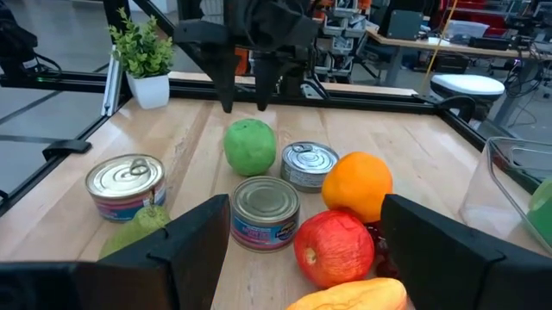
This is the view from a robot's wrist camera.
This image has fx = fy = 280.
Q: What's the range from the camera to point <385, 263>?
A: 1.0 feet
Q: Which object, point <517, 73> or point <182, 120>, has more distance to the camera?
A: point <517, 73>
Q: Point <517, 73> is how far from point <182, 120>?
A: 9.9 feet
Q: Depth of point <5, 85> from the viewer?
A: 2.0 feet
Q: Which one is more in the foreground, point <450, 95> or point <329, 77>?
A: point <450, 95>
Q: Say the depth of point <477, 115>.
A: 5.7 feet
